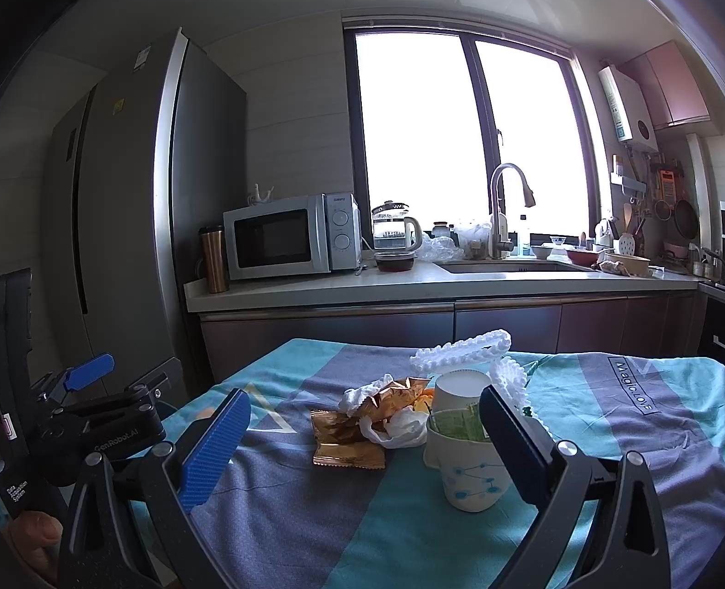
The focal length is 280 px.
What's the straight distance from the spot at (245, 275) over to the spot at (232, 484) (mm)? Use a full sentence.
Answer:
The estimated distance from the spot at (232, 484) to the spot at (245, 275) is 792 mm.
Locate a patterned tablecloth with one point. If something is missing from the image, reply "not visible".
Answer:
(279, 513)
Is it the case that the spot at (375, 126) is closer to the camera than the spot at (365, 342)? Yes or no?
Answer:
No
